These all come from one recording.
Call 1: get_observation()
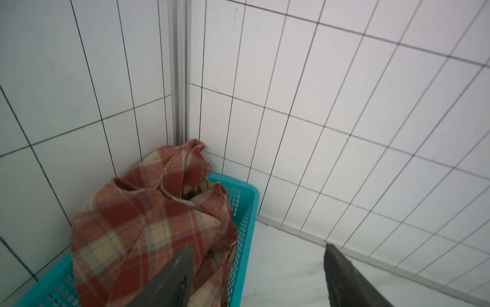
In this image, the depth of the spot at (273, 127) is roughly 39.6 centimeters.
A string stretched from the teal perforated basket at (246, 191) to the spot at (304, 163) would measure 15.5 centimeters.
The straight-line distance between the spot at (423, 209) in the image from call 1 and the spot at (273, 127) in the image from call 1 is 38.9 centimeters.
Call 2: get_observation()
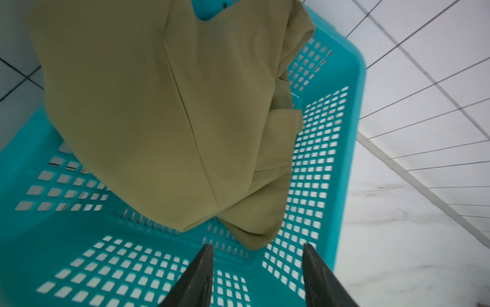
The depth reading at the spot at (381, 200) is 35.4 centimeters.
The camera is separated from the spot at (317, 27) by 21.7 centimeters.
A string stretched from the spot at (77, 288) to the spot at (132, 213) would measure 8.7 centimeters.
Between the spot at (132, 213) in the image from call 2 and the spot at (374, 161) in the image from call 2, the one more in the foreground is the spot at (132, 213) in the image from call 2.
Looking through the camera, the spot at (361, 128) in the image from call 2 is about 35.9 centimeters away.
